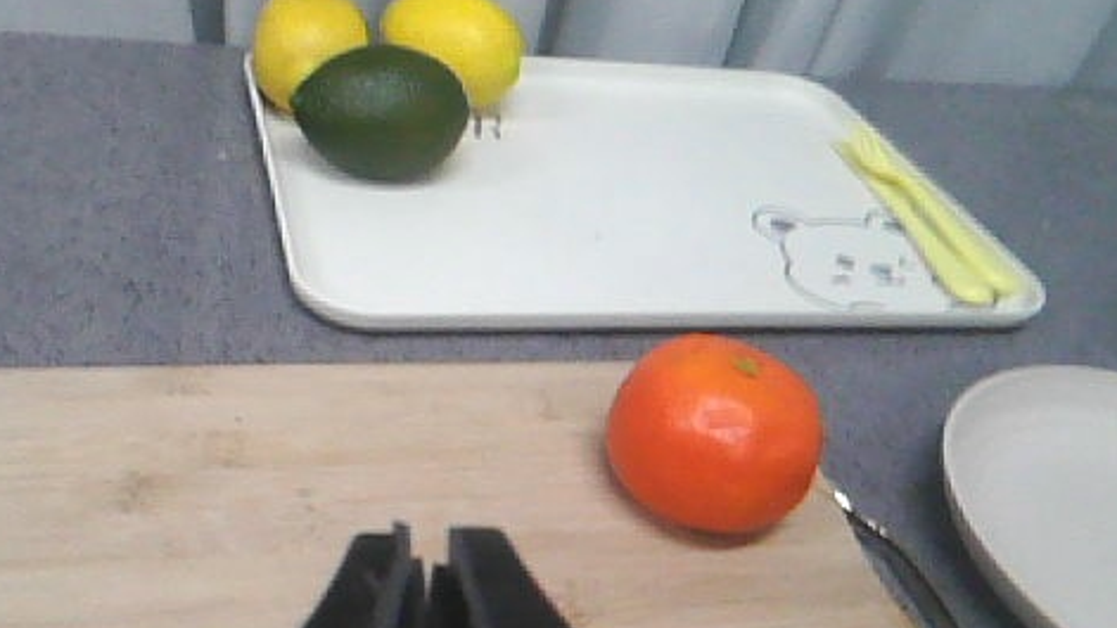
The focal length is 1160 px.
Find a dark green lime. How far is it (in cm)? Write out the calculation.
Location: (380, 110)
Endpoints: (332, 60), (438, 165)
Size in pixels = √((438 - 332)² + (165 - 60)²) = 149 px
Actual size ≈ 7.0 cm
Distance from the camera = focal length · actual size / size in pixels = 1160 · 7.0 / 149 = 54.5 cm
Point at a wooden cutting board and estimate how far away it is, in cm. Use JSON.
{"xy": [88, 548], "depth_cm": 35.0}
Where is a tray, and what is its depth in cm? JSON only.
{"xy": [639, 197], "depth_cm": 60.8}
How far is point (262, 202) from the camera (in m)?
0.547
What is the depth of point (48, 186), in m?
0.529
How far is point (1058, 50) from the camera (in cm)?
85.7
